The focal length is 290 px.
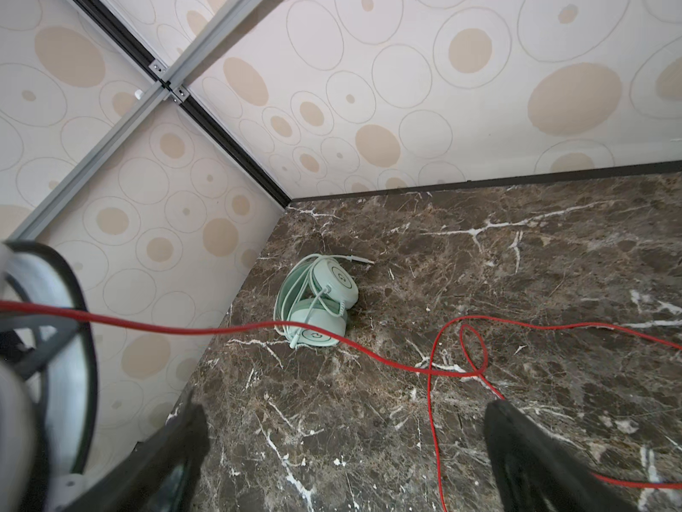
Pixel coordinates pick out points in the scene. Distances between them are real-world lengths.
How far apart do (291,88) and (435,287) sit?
466mm

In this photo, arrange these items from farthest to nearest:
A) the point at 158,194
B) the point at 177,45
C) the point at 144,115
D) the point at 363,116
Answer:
the point at 158,194 > the point at 144,115 > the point at 177,45 > the point at 363,116

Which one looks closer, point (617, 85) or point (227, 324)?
point (617, 85)

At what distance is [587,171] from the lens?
1.434 ft

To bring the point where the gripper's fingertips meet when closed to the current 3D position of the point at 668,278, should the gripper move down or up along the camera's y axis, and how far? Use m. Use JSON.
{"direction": "up", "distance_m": 0.026}

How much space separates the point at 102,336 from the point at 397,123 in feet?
2.552

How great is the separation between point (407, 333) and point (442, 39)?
409mm

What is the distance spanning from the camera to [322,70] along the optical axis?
524 mm

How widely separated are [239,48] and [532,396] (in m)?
0.716

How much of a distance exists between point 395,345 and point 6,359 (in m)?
0.420

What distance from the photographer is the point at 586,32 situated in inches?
12.80

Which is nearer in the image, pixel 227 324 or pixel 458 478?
pixel 458 478

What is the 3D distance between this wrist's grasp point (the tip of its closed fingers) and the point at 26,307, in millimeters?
263

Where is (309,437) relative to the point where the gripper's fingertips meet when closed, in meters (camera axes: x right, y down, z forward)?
(-0.052, 0.224, 0.374)

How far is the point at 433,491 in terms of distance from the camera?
0.340 meters

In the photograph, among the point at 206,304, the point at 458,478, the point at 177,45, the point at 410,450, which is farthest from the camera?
the point at 206,304

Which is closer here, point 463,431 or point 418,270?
point 463,431

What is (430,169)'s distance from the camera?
60.2 centimetres

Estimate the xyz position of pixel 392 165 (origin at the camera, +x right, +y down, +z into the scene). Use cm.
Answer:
(11.7, -19.2, 64.7)

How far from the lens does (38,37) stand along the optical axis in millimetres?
568

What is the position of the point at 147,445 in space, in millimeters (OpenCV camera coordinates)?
(-49, 44, 74)

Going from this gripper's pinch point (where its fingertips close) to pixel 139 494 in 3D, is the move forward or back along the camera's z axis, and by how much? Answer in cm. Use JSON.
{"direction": "back", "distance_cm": 2.9}

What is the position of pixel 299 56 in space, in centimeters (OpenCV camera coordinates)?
(-7.5, -33.9, 51.9)

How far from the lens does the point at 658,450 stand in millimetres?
258

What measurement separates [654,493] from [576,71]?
1.425ft

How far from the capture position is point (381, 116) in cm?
55.2

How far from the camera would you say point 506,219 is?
461 millimetres
